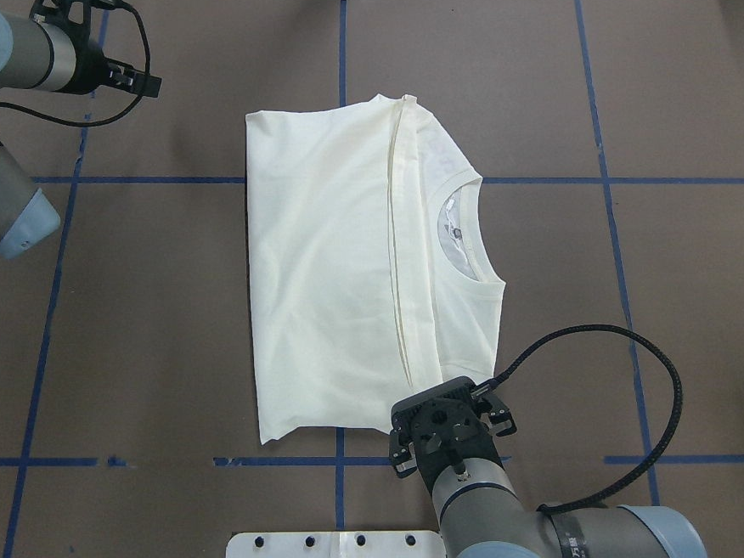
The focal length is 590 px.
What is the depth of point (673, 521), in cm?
46.7
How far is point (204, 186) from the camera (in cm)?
89.2
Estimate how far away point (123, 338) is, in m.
0.812
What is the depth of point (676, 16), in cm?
101.9
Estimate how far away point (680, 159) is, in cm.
91.4
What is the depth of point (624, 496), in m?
0.744
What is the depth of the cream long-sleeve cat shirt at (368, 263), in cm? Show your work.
Physical span ≈ 34.0 cm
Endpoints: (250, 277), (487, 249)
Apparent span = √((487 − 250)² + (277 − 249)²) = 239 px
Distance = focal length × physical span ÷ apparent span = 590 × 34.0 ÷ 239 = 83.9 cm
